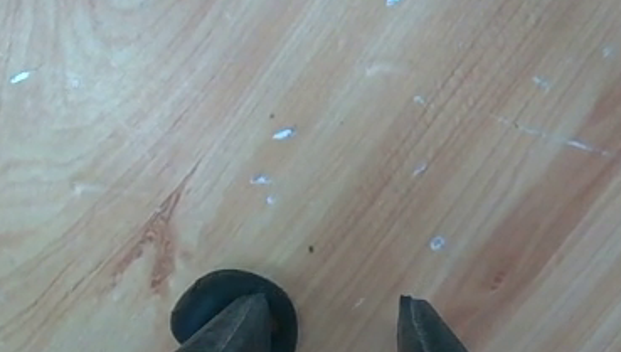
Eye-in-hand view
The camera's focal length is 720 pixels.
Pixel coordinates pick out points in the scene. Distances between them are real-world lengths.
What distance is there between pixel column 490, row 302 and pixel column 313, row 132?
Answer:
That's roughly 5.4 cm.
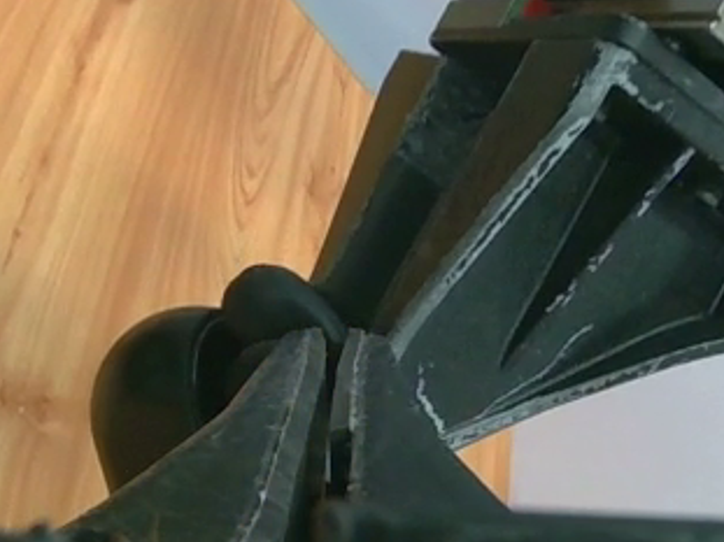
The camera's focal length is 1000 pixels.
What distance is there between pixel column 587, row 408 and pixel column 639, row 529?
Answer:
That's roughly 74.3 cm.
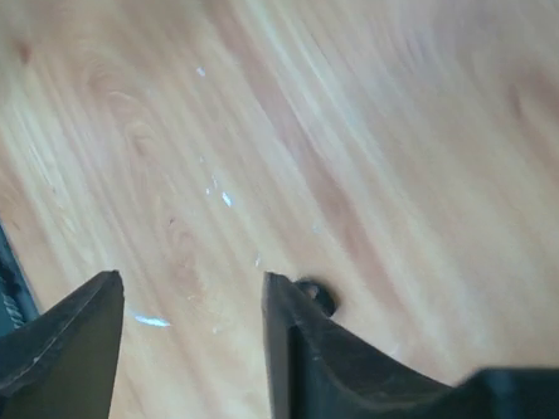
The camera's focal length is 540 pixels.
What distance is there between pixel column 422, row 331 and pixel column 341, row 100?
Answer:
That's roughly 11.2 cm.
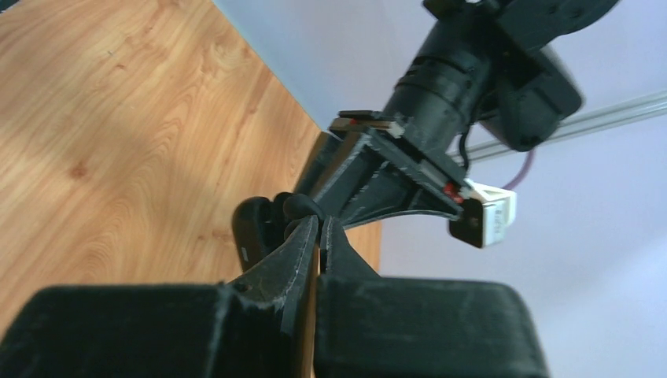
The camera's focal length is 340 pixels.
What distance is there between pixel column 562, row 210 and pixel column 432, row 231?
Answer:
That's roughly 25.1 cm.
